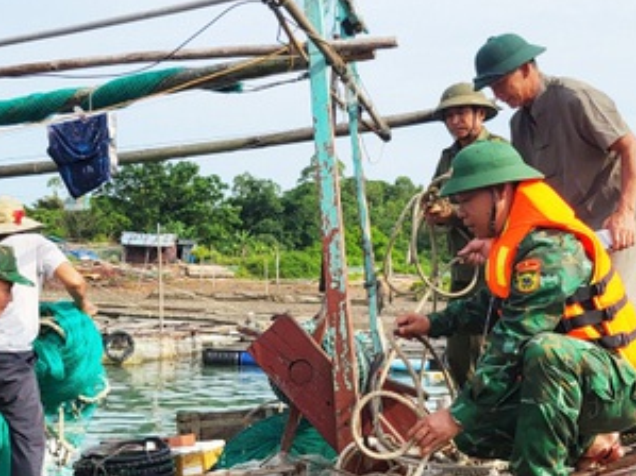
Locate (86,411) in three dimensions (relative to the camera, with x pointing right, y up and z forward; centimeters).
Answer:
(-158, -118, 713)

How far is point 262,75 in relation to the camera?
5.96 meters

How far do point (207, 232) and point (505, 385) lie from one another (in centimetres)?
5449

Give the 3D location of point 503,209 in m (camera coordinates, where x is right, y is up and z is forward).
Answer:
(0.69, 0.11, 3.88)

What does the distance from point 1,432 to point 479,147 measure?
3.48 metres

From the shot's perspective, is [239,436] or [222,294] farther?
[222,294]

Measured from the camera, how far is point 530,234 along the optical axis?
12.3 feet

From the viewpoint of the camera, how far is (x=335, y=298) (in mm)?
4739

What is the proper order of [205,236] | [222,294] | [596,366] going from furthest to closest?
[205,236] → [222,294] → [596,366]

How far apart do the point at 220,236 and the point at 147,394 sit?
3129cm

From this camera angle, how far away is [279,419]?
6048 millimetres

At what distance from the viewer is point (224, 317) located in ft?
138

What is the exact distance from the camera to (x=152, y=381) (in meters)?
30.7

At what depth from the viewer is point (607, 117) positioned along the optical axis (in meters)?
5.12

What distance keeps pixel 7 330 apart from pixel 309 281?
44.5 metres

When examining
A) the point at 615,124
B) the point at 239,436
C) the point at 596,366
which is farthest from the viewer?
the point at 239,436

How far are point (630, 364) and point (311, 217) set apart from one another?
186ft

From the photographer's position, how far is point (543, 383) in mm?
3618

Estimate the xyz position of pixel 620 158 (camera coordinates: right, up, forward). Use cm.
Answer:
(147, 39, 504)

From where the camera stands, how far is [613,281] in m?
3.94

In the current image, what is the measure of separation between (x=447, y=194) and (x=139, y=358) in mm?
31695

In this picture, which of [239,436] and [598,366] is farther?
[239,436]
